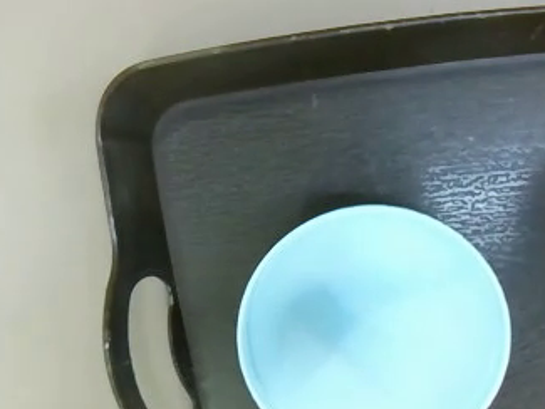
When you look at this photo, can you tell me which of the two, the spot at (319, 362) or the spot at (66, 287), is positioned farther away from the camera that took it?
the spot at (66, 287)
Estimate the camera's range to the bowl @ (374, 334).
277 mm
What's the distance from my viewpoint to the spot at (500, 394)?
291 mm
